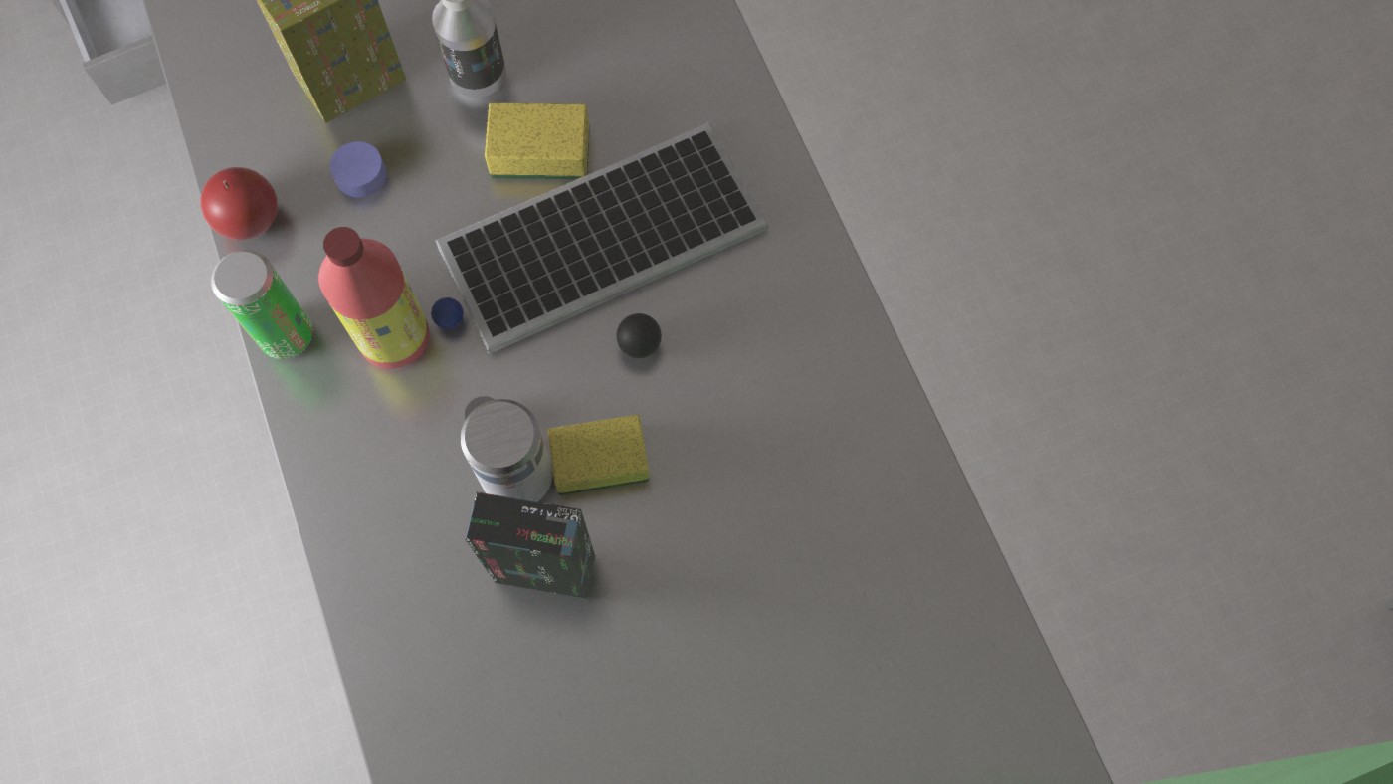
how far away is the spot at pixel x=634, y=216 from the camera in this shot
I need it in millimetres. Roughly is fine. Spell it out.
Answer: One thousand two hundred fifty-three millimetres
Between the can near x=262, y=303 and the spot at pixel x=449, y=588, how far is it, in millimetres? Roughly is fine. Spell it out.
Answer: Two hundred ninety-eight millimetres
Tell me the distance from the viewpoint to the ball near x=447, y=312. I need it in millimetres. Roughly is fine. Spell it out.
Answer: One thousand one hundred ninety-nine millimetres
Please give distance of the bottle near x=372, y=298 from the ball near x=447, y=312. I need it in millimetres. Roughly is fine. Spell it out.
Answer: One hundred twenty-six millimetres
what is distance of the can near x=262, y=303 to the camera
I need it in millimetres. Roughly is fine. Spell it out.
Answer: One thousand one hundred two millimetres
